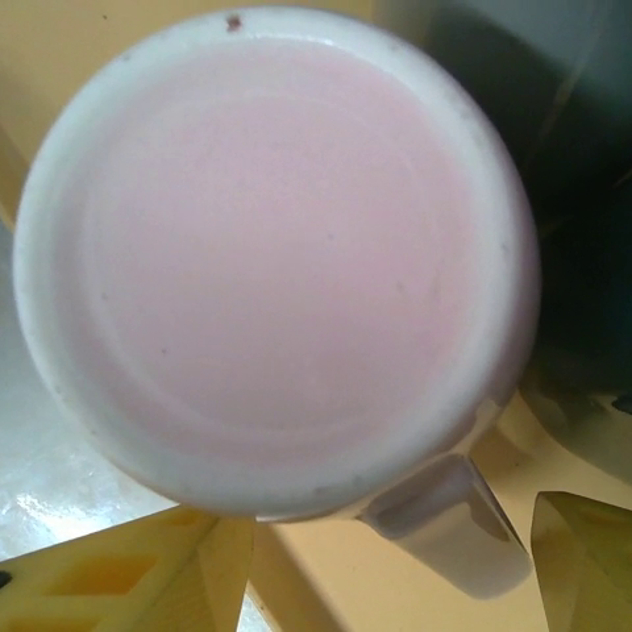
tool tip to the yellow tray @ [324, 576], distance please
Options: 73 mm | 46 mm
73 mm
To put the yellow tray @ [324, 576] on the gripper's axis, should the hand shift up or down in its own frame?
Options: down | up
down
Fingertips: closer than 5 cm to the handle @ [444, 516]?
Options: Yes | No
Yes
